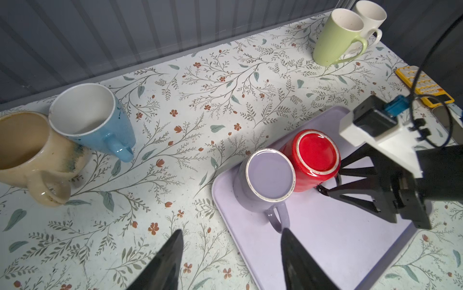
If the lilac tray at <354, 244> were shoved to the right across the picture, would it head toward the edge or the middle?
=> the edge
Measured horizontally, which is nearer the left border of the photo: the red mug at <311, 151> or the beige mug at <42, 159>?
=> the beige mug
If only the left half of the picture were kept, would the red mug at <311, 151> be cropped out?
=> yes
